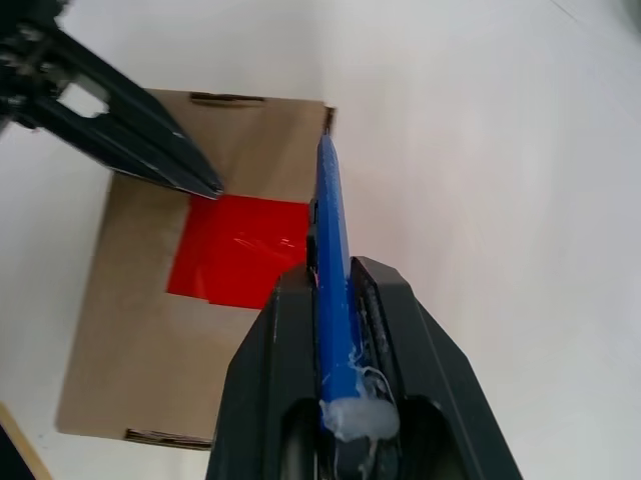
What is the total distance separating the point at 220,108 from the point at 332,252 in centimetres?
11.9

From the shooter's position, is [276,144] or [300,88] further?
[300,88]

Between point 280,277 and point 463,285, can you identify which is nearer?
point 280,277

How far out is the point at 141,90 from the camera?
5.82 inches

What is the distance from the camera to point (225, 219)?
0.162m

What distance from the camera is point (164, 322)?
0.156 metres

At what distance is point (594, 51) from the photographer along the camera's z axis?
0.228m

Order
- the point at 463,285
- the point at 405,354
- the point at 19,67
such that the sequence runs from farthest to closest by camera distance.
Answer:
the point at 463,285 → the point at 19,67 → the point at 405,354

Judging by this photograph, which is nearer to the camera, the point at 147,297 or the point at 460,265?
the point at 147,297

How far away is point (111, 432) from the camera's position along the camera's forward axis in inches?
5.80

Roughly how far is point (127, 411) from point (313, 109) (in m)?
0.143

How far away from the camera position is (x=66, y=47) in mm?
138

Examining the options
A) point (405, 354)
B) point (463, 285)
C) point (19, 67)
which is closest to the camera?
point (405, 354)

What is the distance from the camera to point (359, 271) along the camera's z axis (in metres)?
0.082

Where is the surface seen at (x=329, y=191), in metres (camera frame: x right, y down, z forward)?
(0.004, -0.012, 0.102)

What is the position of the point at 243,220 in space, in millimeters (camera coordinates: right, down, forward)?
(-29, -8, 161)

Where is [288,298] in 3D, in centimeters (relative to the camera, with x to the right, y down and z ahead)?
(-0.4, 1.1, 7.1)

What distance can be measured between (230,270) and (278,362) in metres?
0.100

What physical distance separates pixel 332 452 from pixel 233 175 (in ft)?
0.424

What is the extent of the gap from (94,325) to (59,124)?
0.255 ft

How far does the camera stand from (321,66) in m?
0.237

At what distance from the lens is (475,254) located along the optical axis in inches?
8.25

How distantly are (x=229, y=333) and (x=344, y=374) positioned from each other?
101mm
